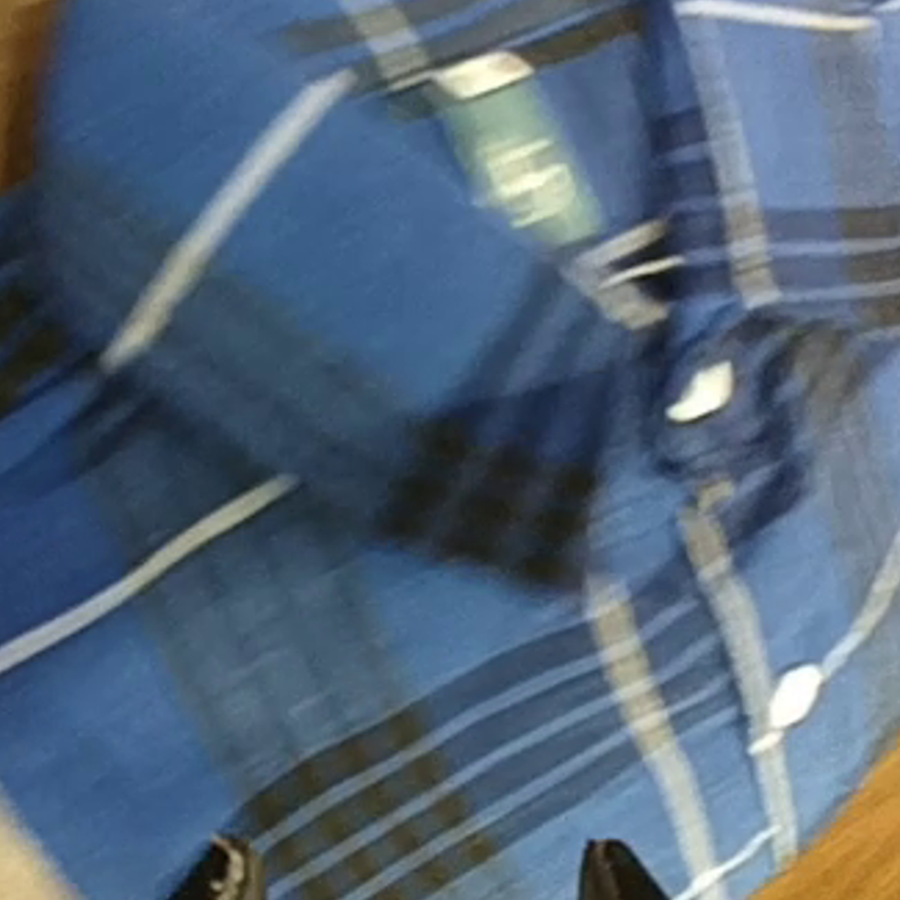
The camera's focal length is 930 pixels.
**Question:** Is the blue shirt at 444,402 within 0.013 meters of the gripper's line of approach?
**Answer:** No.

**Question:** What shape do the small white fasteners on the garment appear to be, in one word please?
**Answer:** Round

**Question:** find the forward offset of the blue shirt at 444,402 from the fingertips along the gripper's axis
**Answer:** About 0.067 meters.

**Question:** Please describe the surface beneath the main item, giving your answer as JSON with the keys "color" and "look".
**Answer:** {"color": "brown", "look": "wood-like"}

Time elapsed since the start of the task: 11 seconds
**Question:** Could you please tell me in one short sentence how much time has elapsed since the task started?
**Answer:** 11 seconds have elapsed since the task started.

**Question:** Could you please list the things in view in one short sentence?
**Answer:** A blue plaid shirt with pale buttons and a label is in view, along with two dark gripper tips.

